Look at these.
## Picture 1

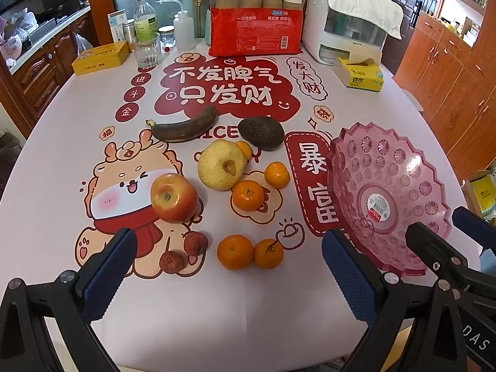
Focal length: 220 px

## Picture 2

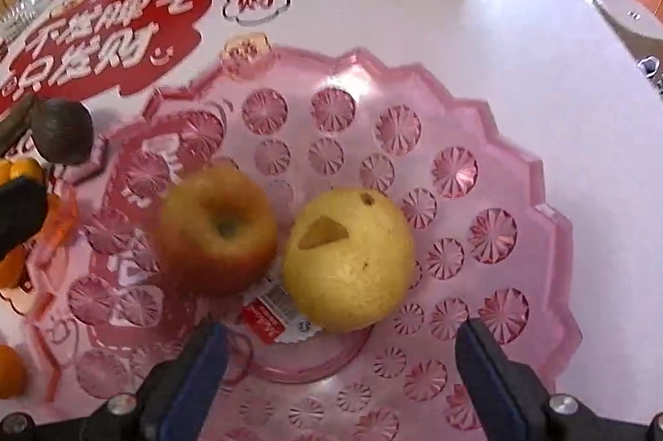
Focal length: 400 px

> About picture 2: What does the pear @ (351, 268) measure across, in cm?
6.5 cm
